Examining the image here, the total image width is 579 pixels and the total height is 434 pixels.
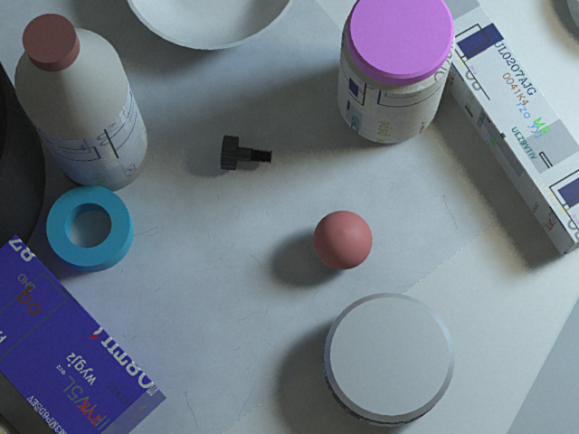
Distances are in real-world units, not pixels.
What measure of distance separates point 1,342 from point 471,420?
31.1 centimetres

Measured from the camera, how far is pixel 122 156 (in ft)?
2.588

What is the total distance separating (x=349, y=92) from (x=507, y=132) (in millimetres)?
113

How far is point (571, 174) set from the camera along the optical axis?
2.626ft

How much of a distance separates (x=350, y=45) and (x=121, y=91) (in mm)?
144

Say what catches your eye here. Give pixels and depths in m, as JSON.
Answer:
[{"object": "jar", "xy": [393, 66], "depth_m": 0.733}]

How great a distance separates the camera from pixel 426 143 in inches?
33.34

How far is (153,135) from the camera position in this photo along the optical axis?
0.851 metres

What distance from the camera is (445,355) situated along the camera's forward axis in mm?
771

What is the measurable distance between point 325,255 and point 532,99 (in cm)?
17.8

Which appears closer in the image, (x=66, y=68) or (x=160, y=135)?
(x=66, y=68)

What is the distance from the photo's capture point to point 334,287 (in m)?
0.819

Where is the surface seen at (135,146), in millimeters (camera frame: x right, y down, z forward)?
(-103, -47, 798)

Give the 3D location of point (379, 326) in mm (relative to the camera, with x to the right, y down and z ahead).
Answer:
(59, 72, 776)

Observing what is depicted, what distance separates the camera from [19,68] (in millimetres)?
712

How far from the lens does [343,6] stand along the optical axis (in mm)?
877

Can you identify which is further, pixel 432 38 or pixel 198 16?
pixel 198 16

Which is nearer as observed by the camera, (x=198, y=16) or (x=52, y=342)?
(x=52, y=342)
